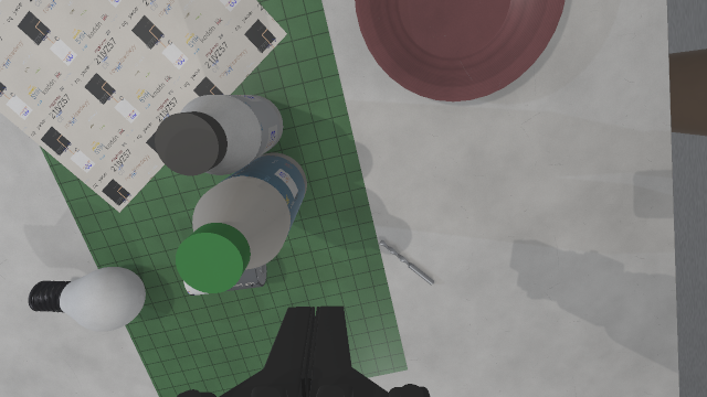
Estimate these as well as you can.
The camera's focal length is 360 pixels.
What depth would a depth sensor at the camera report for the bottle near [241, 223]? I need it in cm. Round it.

Around 18 cm

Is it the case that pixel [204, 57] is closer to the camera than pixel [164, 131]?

No

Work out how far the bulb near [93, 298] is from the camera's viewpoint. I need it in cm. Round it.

Around 28 cm

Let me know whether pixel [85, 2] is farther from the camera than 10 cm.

Yes

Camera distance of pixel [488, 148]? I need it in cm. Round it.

Around 30 cm

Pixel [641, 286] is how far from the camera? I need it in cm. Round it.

Around 34 cm

